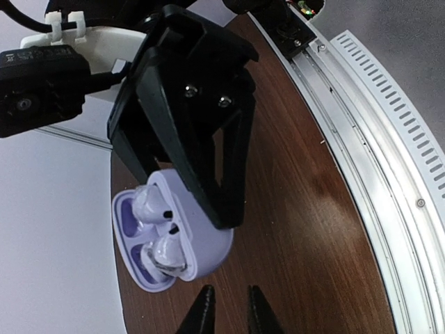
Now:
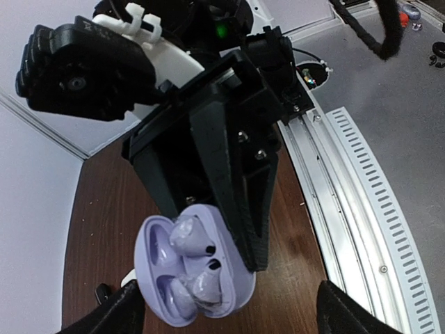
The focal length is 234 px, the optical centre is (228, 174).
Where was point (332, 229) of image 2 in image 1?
[359, 165]
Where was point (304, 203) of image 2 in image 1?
[324, 141]
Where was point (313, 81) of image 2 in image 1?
[311, 12]
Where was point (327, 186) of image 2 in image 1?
[346, 118]
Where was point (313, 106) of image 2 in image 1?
[315, 37]
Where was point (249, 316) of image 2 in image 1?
[287, 270]
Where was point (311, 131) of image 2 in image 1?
[319, 63]
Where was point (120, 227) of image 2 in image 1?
hidden
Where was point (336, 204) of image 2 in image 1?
[359, 136]
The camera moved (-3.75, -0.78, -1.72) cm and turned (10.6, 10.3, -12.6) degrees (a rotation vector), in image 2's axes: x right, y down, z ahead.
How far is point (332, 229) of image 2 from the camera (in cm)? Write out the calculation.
In image 1: (359, 165)
Lens distortion: too large to triangulate
Depth by eye: about 30.2 cm
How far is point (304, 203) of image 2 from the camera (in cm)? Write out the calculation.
In image 1: (324, 141)
Lens distortion: too large to triangulate
Depth by eye: about 34.1 cm
